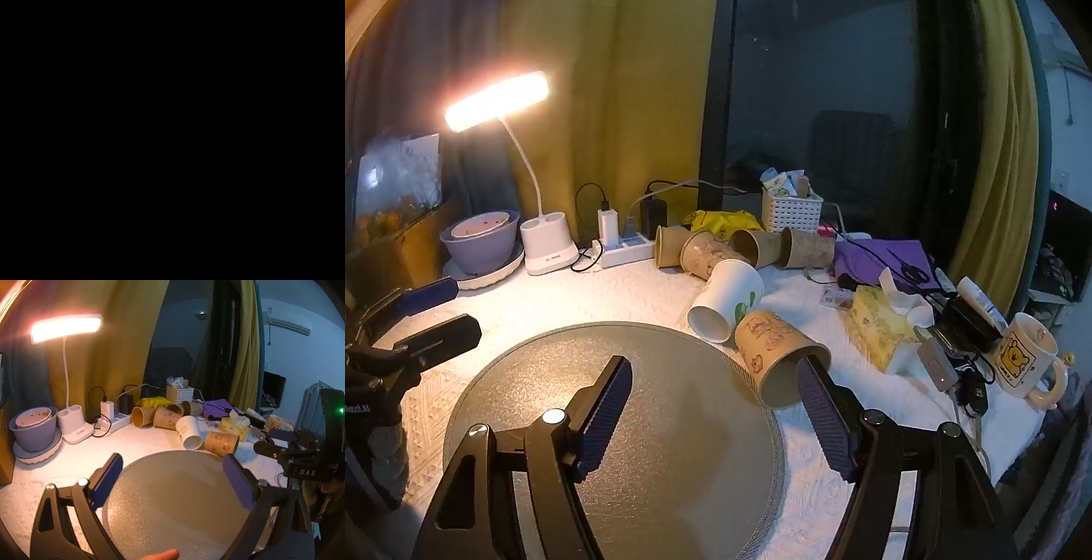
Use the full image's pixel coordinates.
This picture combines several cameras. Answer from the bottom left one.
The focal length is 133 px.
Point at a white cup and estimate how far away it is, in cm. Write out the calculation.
Pixel: (189, 433)
Opposite edges: (179, 435), (199, 430)
Size in the image = sqrt((199 - 179)**2 + (435 - 430)**2) = 21 px
Real size ~ 5.7 cm
Distance from the camera = focal length * real size / size in the image = 133 * 5.7 / 21 = 36.1 cm
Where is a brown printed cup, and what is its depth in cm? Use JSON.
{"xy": [222, 443], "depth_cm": 31.1}
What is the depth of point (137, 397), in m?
0.532
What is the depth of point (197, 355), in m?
1.101
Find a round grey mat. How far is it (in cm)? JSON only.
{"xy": [172, 495], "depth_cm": 21.0}
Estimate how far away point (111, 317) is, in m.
0.293
